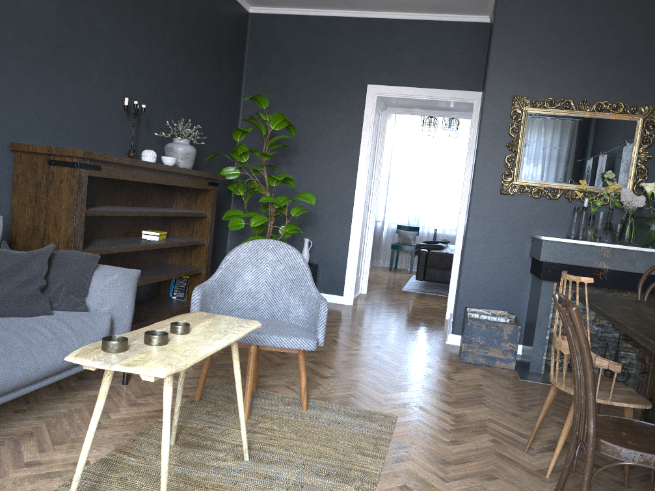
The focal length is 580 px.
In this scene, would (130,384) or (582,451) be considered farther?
(130,384)

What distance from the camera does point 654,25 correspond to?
4310 millimetres

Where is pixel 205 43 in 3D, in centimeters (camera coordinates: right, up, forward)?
(-111, 184, 529)

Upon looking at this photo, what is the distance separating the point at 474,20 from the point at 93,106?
373 cm

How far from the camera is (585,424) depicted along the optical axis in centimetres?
182

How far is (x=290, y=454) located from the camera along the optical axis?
232 centimetres

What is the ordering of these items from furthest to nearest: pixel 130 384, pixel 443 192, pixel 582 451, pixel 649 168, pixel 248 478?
pixel 443 192, pixel 649 168, pixel 130 384, pixel 582 451, pixel 248 478

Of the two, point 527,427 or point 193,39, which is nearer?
point 527,427

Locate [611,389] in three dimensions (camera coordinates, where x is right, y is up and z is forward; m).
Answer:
(1.13, -0.58, 2.29)

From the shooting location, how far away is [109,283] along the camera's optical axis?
277 cm

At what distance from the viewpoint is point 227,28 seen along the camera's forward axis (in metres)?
5.71

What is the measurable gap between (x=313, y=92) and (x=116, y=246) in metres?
3.12

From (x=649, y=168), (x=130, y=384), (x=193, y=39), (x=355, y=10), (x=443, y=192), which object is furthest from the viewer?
(x=443, y=192)

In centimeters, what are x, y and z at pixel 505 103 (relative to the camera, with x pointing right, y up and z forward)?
(140, 112, 456)

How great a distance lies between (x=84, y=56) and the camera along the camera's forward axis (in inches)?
145

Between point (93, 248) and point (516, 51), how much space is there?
3.44 m

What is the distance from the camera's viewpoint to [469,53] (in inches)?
224

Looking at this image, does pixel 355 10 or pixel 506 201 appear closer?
pixel 506 201

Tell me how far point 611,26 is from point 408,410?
3.33 m

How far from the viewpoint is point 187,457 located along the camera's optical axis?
2205 millimetres

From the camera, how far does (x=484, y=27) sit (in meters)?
5.66

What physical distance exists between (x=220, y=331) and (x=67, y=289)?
1.02 metres

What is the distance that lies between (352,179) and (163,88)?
2151mm
